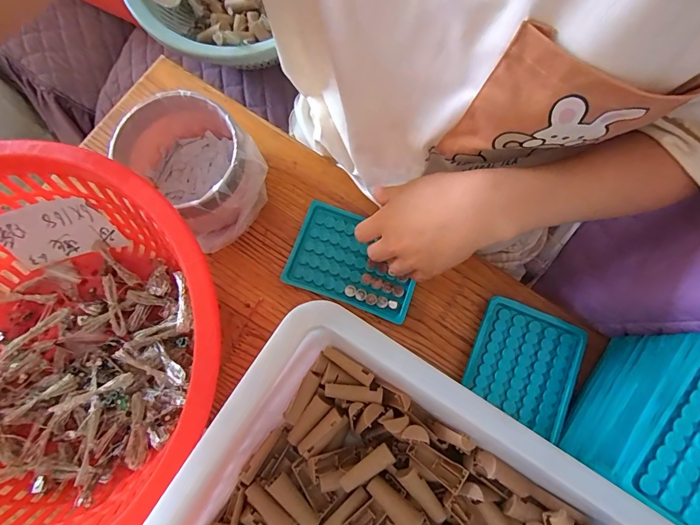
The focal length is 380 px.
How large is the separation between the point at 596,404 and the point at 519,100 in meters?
0.277

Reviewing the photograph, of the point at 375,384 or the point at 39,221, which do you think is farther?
the point at 39,221

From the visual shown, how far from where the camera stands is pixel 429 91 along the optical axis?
251 millimetres

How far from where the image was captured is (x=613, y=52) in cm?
17.4

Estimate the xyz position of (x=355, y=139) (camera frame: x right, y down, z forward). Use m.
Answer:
(0.005, -0.109, 0.341)

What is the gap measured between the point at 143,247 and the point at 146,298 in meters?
0.057

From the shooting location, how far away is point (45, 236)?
379 mm

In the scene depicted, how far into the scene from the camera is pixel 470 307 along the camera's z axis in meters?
0.401

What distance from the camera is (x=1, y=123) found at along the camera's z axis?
0.690 m

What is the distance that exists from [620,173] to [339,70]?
21.7 centimetres

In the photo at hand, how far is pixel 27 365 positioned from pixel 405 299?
360 mm

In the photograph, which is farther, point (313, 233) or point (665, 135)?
point (313, 233)

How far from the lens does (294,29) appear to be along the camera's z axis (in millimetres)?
329

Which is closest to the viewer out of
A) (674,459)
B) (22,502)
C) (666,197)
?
(674,459)

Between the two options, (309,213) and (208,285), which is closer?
(208,285)

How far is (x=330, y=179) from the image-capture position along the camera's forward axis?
0.434m

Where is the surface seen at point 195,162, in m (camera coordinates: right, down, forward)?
(-0.165, -0.106, 0.411)

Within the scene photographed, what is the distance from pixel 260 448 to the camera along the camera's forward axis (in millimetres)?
339

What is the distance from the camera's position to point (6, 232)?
14.38 inches

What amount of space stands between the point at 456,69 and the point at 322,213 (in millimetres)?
217

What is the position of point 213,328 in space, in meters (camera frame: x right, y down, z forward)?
(-0.101, 0.049, 0.285)

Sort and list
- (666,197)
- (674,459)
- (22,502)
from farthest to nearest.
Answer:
(22,502)
(666,197)
(674,459)

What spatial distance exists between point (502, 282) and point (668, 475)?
199 mm
